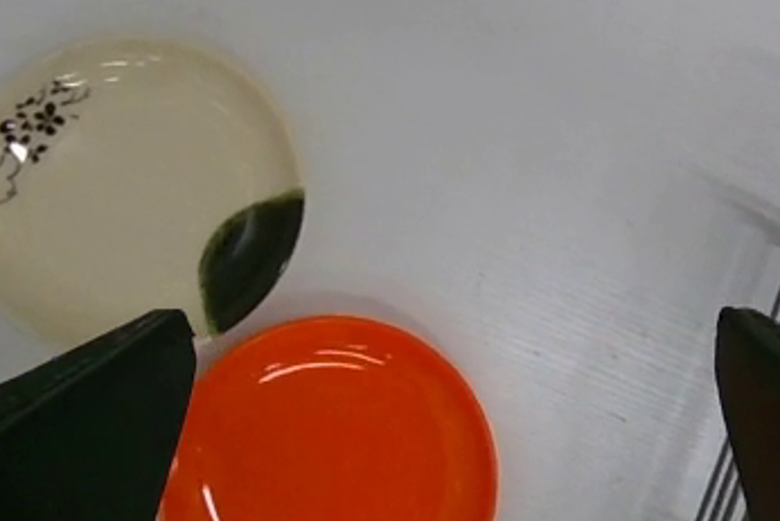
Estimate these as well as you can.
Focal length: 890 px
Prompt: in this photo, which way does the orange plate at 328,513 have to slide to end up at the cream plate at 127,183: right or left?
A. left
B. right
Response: A

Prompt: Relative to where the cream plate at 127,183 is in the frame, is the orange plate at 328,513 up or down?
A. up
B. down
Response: B

